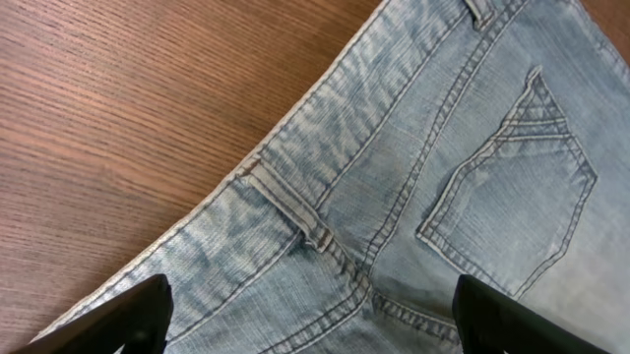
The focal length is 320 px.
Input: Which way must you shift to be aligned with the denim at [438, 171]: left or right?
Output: right
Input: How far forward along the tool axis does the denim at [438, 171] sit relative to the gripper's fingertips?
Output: approximately 10.7cm
